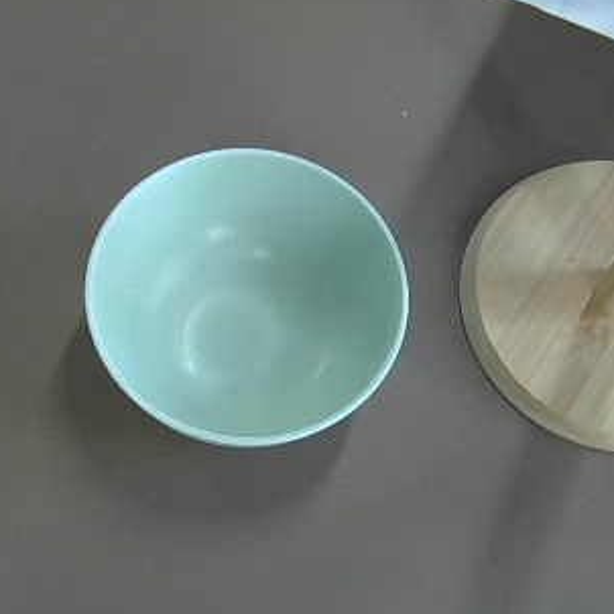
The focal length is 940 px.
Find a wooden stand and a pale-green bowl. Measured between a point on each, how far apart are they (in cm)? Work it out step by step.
Wooden stand: at (610, 283), depth ≈ 43.0 cm
Pale-green bowl: at (244, 279), depth ≈ 43.7 cm
Difference across the image ≈ 16.8 cm
Depth difference = 43.7 − 43.0 = 0.7 cm
Straight-line distance = √(difference across the image² + depth difference²) = √(16.8² + 0.7²) = 16.8 cm
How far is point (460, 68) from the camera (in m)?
0.50
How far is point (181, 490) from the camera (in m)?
0.42
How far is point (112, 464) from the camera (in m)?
0.42
